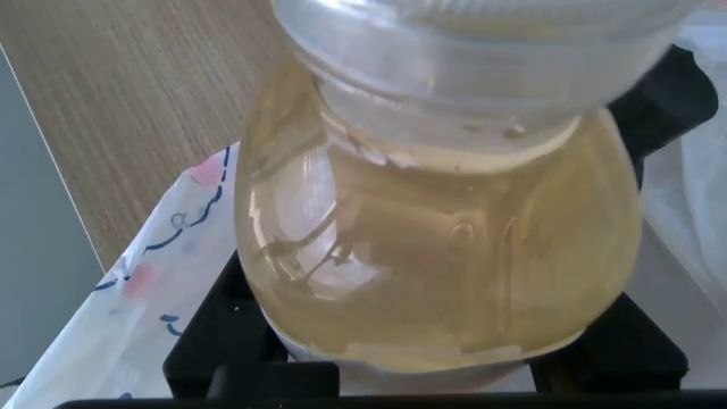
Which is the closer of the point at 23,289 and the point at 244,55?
the point at 23,289

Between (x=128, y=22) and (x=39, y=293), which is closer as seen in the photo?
(x=39, y=293)

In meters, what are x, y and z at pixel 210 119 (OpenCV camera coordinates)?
(-0.086, -0.046, 0.212)

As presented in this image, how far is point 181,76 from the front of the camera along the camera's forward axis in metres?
0.22

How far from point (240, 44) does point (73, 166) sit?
118mm

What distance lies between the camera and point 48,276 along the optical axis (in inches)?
6.78

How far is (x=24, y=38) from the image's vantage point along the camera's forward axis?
0.715 feet

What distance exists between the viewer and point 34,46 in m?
0.22

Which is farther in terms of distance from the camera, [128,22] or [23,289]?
[128,22]

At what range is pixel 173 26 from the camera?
23.3 cm

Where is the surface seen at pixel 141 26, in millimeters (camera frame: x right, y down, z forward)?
(-137, -108, 231)

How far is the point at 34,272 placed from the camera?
0.565 feet

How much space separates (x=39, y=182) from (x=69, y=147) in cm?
2.3

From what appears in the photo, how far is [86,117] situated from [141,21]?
74mm

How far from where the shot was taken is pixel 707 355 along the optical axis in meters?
0.16

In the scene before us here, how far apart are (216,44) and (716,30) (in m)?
0.32

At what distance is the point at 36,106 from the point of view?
20.3cm

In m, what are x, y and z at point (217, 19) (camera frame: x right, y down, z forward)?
(-0.092, -0.117, 0.239)

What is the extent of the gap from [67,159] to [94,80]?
52 mm

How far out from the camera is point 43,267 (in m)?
0.17

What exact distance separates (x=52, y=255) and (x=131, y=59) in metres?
0.12
